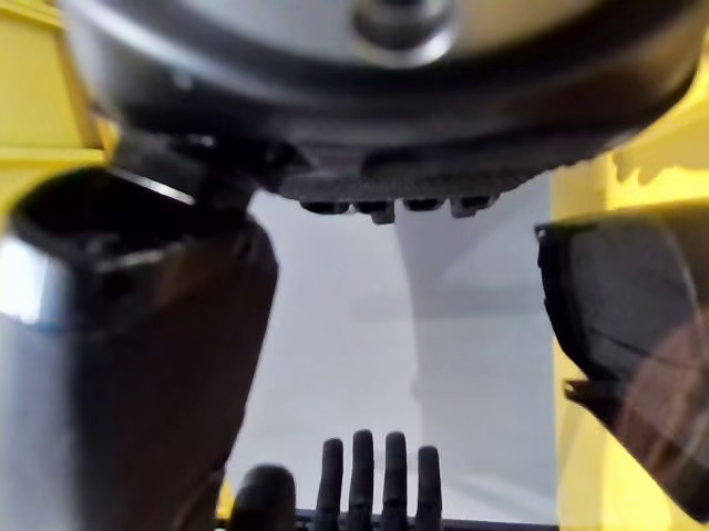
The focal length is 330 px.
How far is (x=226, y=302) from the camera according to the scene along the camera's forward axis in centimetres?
5.4

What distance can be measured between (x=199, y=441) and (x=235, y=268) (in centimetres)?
3.3

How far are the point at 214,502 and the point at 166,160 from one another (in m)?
0.080

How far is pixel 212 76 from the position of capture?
0.144 ft

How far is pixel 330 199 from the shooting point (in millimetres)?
80

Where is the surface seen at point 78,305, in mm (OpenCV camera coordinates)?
(-31, 4, 37)

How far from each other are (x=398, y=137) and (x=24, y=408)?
0.198 ft

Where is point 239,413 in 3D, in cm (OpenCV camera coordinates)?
(-2.5, 3.0, 7.0)

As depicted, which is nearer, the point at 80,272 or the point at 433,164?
the point at 80,272

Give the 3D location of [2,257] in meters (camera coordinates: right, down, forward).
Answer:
(-0.036, -0.001, 0.033)

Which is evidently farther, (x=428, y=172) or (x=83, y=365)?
(x=428, y=172)

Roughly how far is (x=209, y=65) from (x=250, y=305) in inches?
1.42

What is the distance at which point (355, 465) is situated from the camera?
22.3 centimetres

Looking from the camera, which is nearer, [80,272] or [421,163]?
[80,272]

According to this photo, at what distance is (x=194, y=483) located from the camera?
6.4 cm

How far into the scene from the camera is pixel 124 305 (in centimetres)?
4.0

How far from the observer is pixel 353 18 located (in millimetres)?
44

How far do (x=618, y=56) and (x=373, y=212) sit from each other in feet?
0.260

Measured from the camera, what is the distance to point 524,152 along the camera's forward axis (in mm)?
54

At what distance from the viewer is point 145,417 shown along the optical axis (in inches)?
1.87

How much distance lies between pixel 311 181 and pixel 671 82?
0.195 ft
